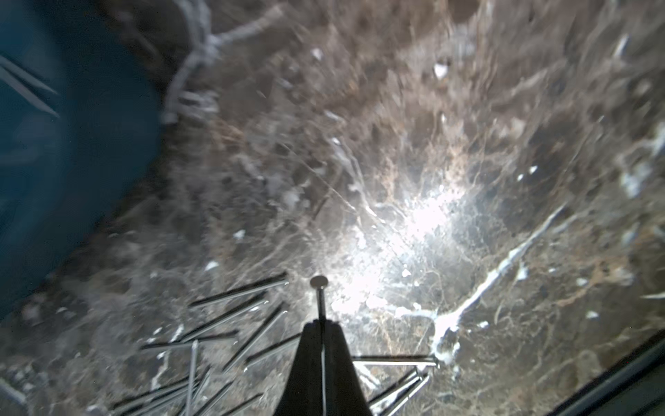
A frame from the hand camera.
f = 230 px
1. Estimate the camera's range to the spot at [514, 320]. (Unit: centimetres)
approximately 16.0cm
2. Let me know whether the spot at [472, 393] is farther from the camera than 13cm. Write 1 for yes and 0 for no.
1
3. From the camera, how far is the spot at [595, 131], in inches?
approximately 5.3in
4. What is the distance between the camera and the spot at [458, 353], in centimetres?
approximately 16.6cm
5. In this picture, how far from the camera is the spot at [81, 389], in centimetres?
approximately 17.8cm
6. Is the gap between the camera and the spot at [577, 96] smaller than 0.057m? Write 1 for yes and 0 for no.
0
